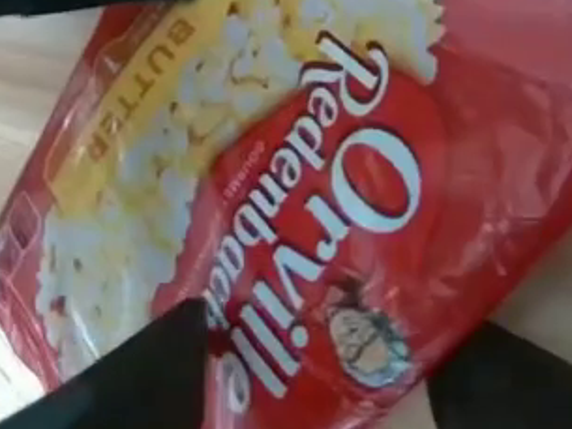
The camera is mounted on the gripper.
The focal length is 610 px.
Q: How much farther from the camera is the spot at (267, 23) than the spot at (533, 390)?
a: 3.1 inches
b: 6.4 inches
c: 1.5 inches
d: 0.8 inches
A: c
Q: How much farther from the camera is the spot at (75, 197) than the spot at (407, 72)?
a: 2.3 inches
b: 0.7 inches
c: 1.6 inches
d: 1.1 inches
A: c
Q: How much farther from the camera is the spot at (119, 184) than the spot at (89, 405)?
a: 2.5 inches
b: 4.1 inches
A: a
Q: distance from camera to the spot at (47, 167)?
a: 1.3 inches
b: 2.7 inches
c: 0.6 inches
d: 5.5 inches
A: d
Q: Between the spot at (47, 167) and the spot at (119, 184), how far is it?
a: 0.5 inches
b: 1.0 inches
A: b
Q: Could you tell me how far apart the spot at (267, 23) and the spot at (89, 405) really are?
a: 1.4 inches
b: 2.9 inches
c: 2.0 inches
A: b
